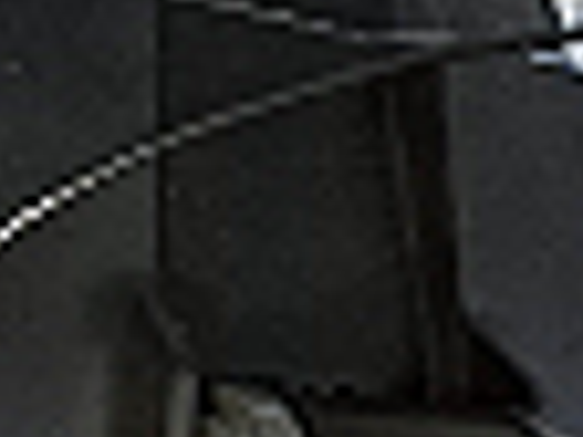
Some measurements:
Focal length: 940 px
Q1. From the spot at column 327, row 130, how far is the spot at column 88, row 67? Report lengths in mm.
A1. About 174 millimetres apart.

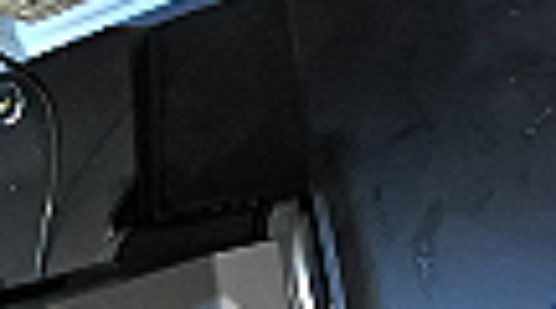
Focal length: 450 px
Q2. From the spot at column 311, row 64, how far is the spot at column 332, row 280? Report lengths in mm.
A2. About 202 millimetres apart.

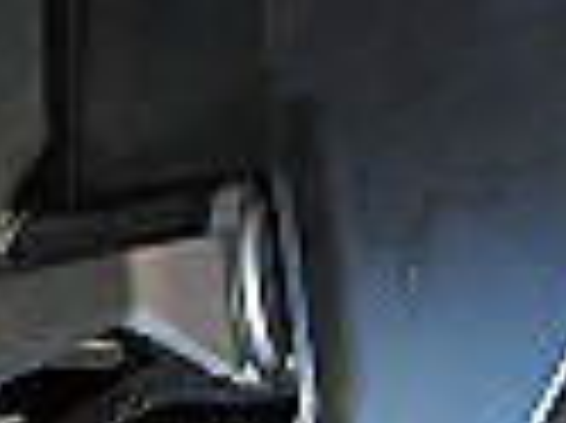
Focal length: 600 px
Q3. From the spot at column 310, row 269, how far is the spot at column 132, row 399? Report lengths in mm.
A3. About 173 millimetres apart.

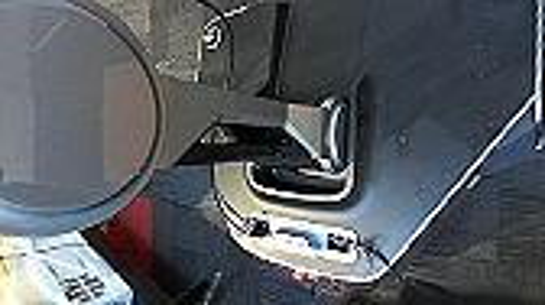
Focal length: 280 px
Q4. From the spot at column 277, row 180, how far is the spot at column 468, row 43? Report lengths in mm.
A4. About 393 millimetres apart.

